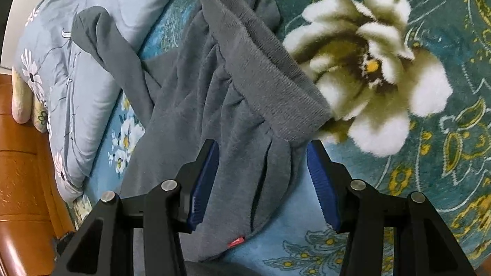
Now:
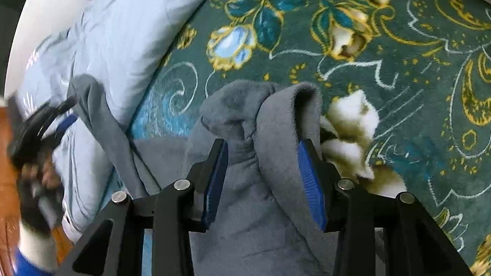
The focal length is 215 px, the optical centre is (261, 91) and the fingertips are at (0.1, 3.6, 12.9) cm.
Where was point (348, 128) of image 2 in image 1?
[384, 12]
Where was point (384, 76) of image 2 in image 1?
out of view
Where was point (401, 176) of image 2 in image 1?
[438, 58]
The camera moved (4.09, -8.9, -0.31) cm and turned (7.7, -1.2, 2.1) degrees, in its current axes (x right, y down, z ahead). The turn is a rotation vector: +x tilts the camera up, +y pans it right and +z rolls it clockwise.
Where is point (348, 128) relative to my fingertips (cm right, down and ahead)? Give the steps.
Same point in image 1: (384, 12)
Lens distortion: too large to triangulate
Estimated depth ~ 18.0 cm
Right of the camera ~ 7.8 cm
Down from the camera ~ 3.3 cm
From the fingertips = (right, down, depth) - fingertips = (7.8, 3.3, 18.0) - (0.1, 3.6, 12.9) = (7.7, -0.3, 5.1) cm
Between the fingers? no
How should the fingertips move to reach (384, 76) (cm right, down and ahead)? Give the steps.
Same point in image 1: out of view, so can't triangulate
Estimated depth ~ 17.3 cm
Right of the camera ~ 11.2 cm
Down from the camera ~ -1.4 cm
From the fingertips = (right, down, depth) - fingertips = (11.2, -1.4, 17.3) - (0.1, 3.6, 12.9) = (11.1, -5.0, 4.4) cm
Between the fingers? no
